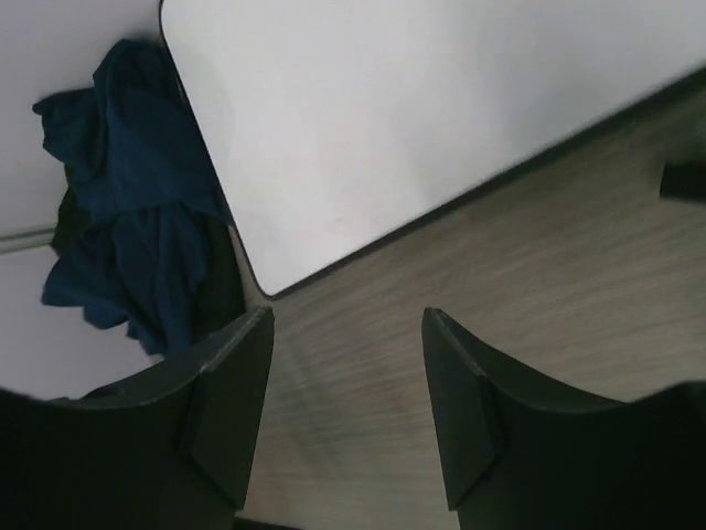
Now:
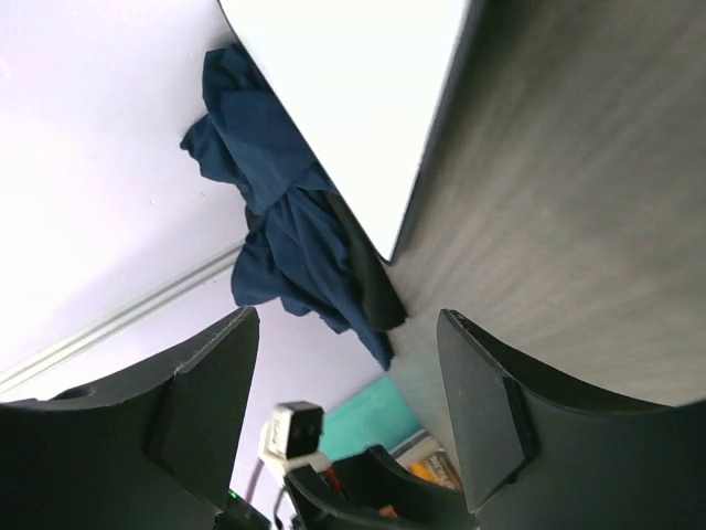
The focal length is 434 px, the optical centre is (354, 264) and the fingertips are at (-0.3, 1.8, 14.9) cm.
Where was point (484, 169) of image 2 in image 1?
[409, 253]
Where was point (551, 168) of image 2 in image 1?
[462, 266]
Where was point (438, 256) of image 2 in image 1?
[322, 303]
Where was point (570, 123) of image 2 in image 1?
[487, 247]
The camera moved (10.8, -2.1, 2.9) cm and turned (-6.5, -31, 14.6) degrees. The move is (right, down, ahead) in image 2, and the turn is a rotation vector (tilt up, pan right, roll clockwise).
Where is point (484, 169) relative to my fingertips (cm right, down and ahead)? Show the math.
In image 1: (409, 253)
Lens distortion: small
With the camera's turn undone = (409, 253) rotated by (6.5, 31, -14.6) degrees = (682, 140)
Shift in x = 682 − 484 = 198 px
Pixels from centre = 682 − 354 = 328 px
Depth = (focal length × move right − pixels from centre × move ahead) / shift = (434 × 10.8 − 328 × 2.9) / 198 = (4687.2 − 951.2) / 198 = 3736 / 198 = 18.9 cm
Right of the camera = (x − centre x) × depth / focal length = (484 − 354) × 18.9 / 434 = 5.7 cm
Down from the camera = (y − centre y) × depth / focal length = (169 − 264) × 18.9 / 434 = -4.1 cm
From the fingertips = (right, down, depth) − fingertips = (5.7, -4.1, 18.9) − (-0.3, 1.8, 14.9) = (6.0, -5.9, 4.0) cm
Would closing now pinch that exact spot? no
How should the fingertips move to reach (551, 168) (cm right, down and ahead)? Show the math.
In image 1: (462, 266)
Lens distortion: small
With the camera's turn undone = (462, 266) rotated by (6.5, 31, -14.6) degrees = (775, 131)
Shift in x = 775 − 551 = 224 px
Pixels from centre = 775 − 354 = 421 px
Depth = (focal length × move right − pixels from centre × move ahead) / shift = (434 × 10.8 − 421 × 2.9) / 224 = (4687.2 − 1220.9) / 224 = 3466.3 / 224 = 15.5 cm
Right of the camera = (x − centre x) × depth / focal length = (551 − 354) × 15.5 / 434 = 7.0 cm
Down from the camera = (y − centre y) × depth / focal length = (168 − 264) × 15.5 / 434 = -3.4 cm
From the fingertips = (right, down, depth) − fingertips = (7.0, -3.4, 15.5) − (-0.3, 1.8, 14.9) = (7.3, -5.2, 0.6) cm
Would closing now pinch that exact spot? no
